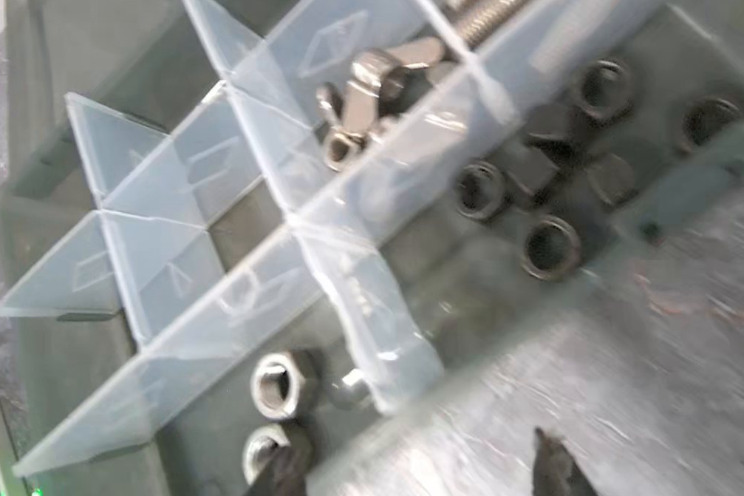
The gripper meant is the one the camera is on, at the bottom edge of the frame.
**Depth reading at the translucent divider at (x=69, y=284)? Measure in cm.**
The scene depth at the translucent divider at (x=69, y=284) is 22.6 cm.

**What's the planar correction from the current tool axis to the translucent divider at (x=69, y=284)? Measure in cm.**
To line the gripper up with the translucent divider at (x=69, y=284) in its own frame, it should move 15.5 cm to the left and 5.1 cm down.

